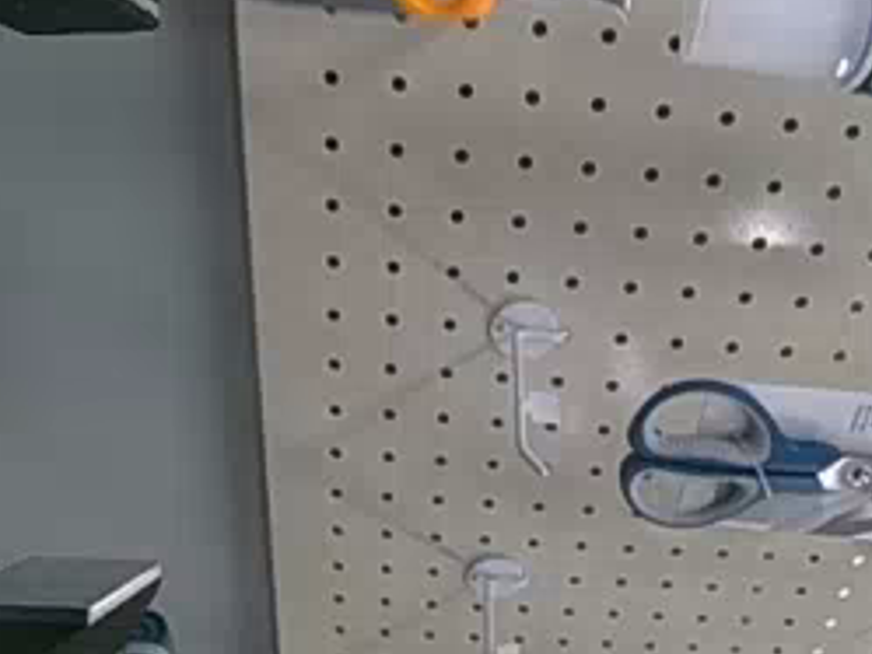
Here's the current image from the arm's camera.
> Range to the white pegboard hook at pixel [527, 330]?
38 cm
